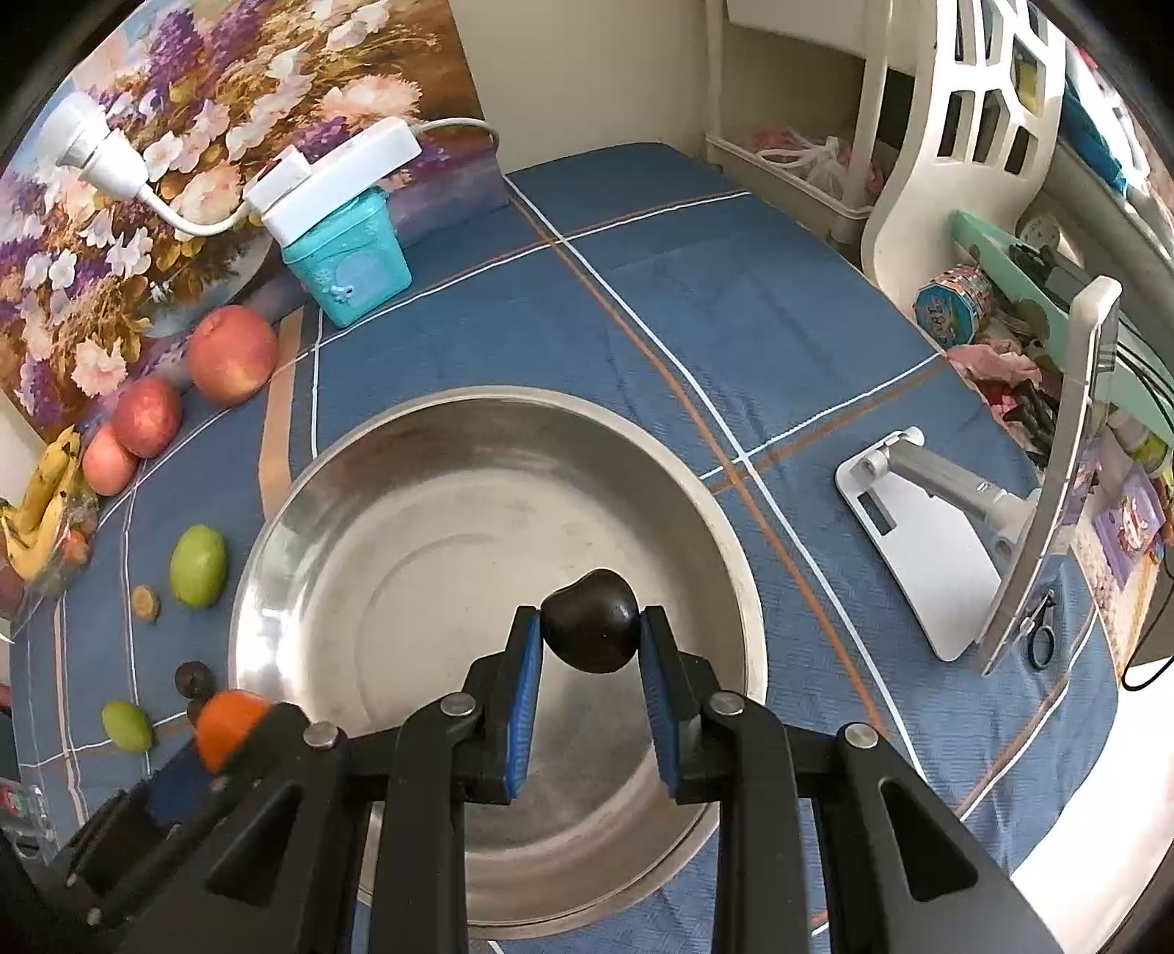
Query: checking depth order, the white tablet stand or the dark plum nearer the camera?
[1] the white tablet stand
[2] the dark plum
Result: [2]
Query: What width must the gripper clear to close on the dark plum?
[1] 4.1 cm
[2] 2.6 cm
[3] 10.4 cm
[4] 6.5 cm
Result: [2]
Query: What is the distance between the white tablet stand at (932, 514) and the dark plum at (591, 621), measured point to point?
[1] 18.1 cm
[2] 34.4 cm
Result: [1]
